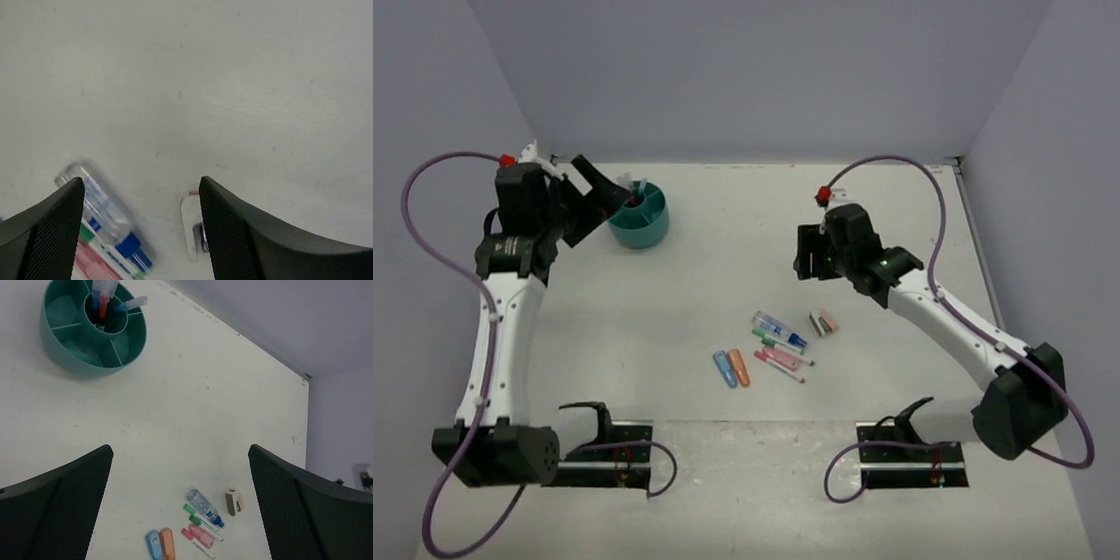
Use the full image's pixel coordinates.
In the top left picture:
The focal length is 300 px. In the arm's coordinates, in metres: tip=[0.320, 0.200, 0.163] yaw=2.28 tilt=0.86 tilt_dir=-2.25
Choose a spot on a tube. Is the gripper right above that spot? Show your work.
Tube: at (104, 215)
Where the gripper would land: (176, 149)
Offset right in the picture ≈ -0.072 m
Offset up in the picture ≈ -0.066 m
Picture right, in the arm's axes = (cos(yaw), sin(yaw)) = (cos(2.28), sin(2.28)) = (-0.651, 0.759)
Picture up, in the arm's axes = (-sin(yaw), cos(yaw)) = (-0.759, -0.651)
Move = offset right × picture right + offset up × picture up = -0.072 × (-0.651, 0.759) + (-0.066) × (-0.759, -0.651) = (0.097, -0.012) m
Target = tip + move = (0.320, 0.200) + (0.097, -0.012) = (0.417, 0.188) m
Length of the move = √(0.097² + (-0.012)²) = 0.098 m
Lined up (within 0.02 m)? 0.098 ≥ 0.02, so no
